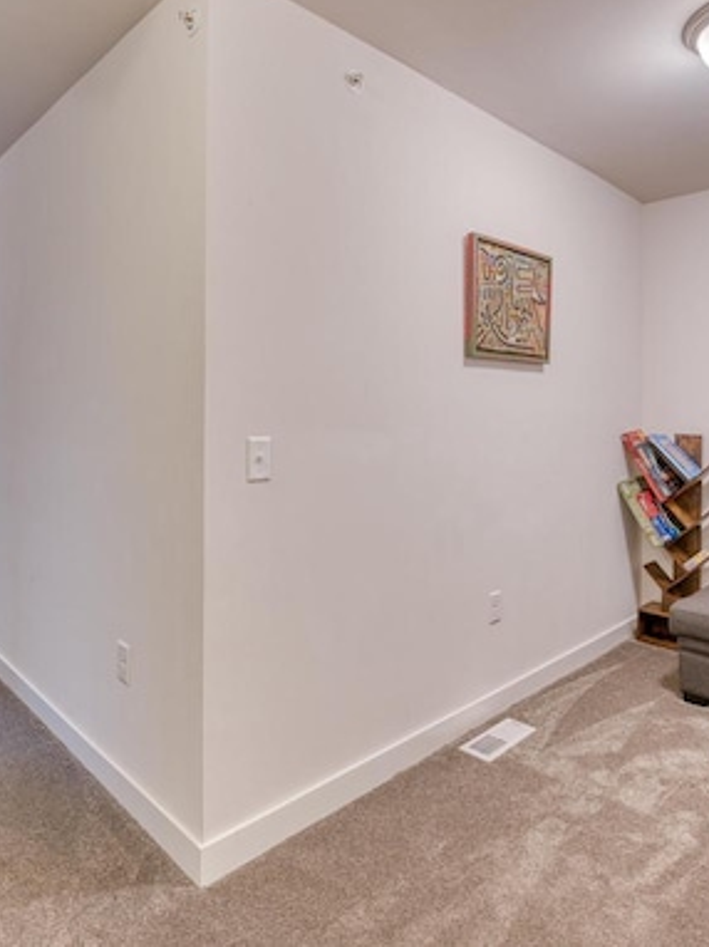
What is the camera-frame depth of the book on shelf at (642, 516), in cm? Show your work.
Edge pixels: (624, 479), (667, 544)
Real span across the line of sight ≈ 40.9 cm
Span in pixels = √((667 − 624)² + (544 − 479)²) = 78 px
Focal length ≈ 690 px
Distance = focal length × real span / span in pixels = 690 × 40.9 / 78 = 361.8 cm
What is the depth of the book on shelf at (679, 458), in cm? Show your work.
Edge pixels: (656, 433), (695, 479)
Real span across the line of sight ≈ 31.6 cm
Span in pixels = √((695 − 656)² + (479 − 433)²) = 60 px
Distance = focal length × real span / span in pixels = 690 × 31.6 / 60 = 363.4 cm
